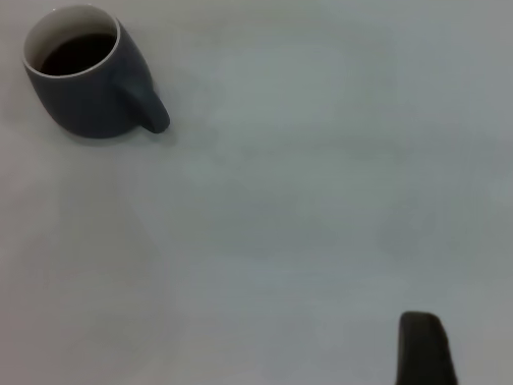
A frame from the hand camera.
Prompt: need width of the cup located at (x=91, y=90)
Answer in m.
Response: Roughly 0.089 metres

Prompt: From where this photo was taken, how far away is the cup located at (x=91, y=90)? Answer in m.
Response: Roughly 0.495 metres

